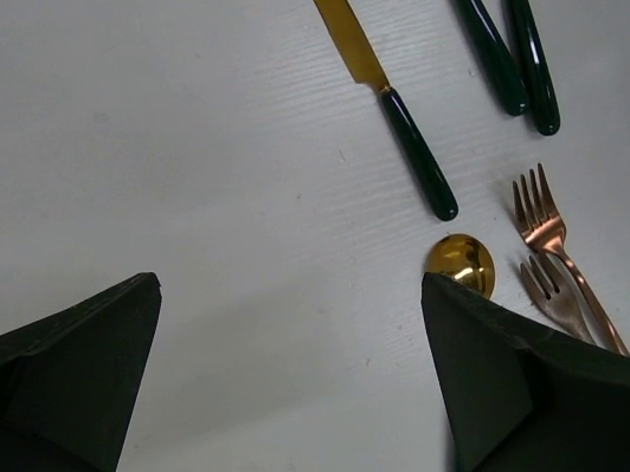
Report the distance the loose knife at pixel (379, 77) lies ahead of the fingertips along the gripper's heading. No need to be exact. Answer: roughly 15 cm
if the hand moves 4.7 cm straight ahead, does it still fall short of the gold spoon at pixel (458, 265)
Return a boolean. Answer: true
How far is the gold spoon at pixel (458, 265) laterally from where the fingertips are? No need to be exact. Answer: right: 10 cm
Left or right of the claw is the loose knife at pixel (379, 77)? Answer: right
